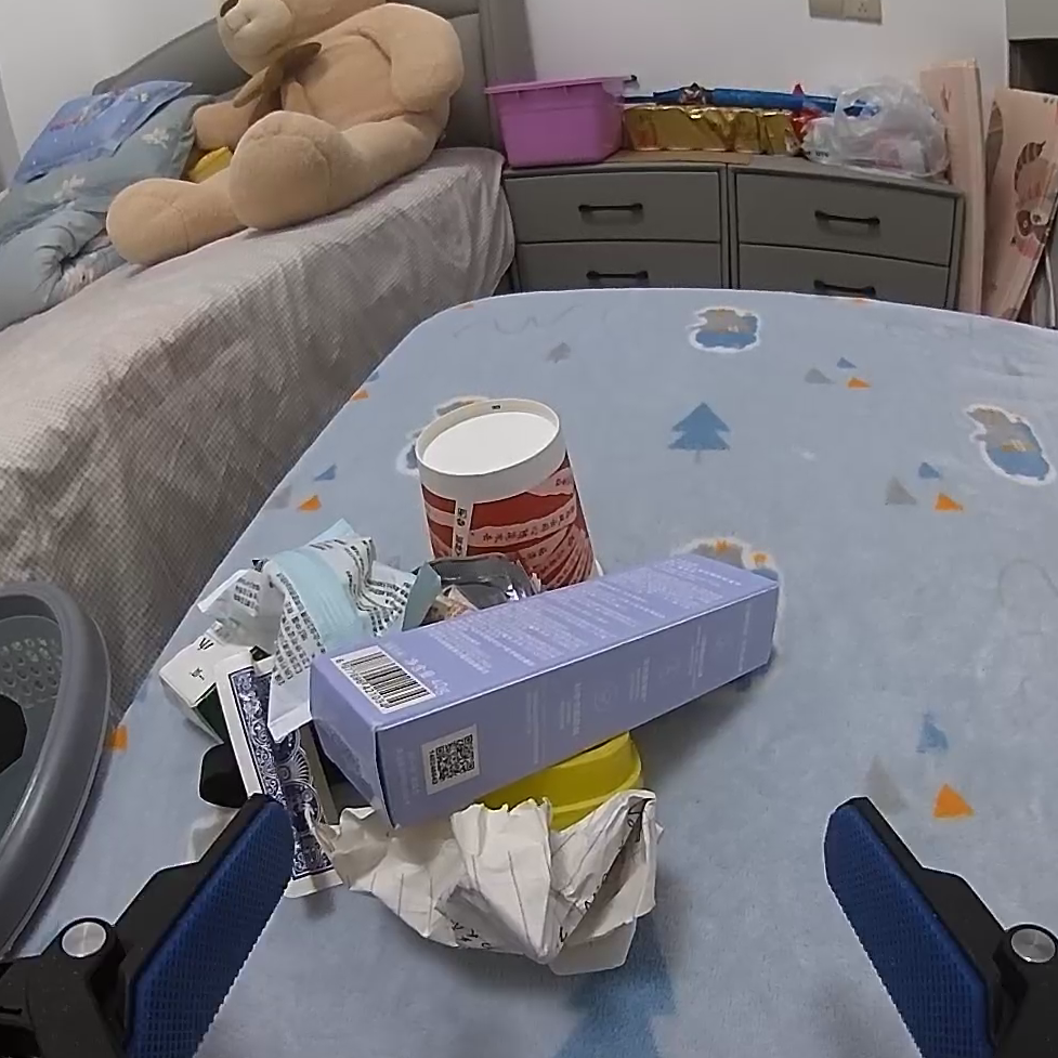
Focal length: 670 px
Question: Suppose the image is rotated 180 degrees. Which of the yellow lid or the red-and-white cup would end up nearer the bottom edge?
Answer: The red-and-white cup.

Question: With the least rotation, the arm should get the grey perforated bin at column 80, row 708 off the edge of the image. Should the camera yaw right or left?
Answer: Right.

